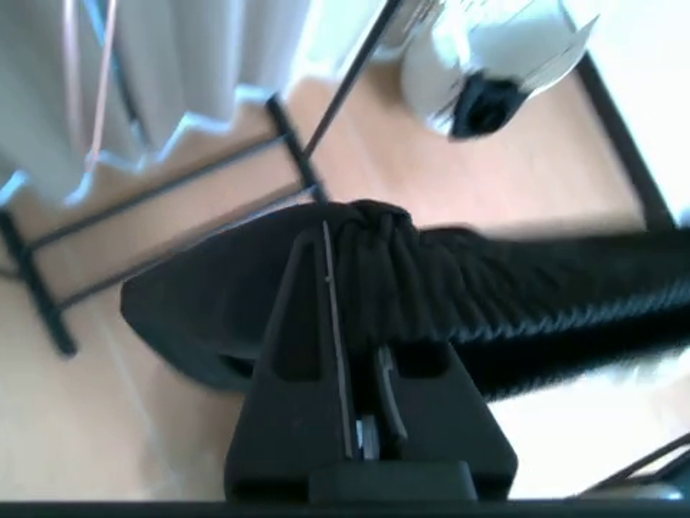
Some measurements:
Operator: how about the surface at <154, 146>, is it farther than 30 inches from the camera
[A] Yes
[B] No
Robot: A
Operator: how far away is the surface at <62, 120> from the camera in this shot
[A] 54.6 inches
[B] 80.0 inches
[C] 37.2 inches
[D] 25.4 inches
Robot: C
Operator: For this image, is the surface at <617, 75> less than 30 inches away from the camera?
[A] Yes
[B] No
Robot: B
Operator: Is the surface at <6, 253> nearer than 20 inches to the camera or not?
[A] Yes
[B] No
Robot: B
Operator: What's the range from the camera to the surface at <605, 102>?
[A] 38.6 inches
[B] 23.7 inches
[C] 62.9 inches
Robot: C
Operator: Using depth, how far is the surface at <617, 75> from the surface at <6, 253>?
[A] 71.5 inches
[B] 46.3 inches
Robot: A
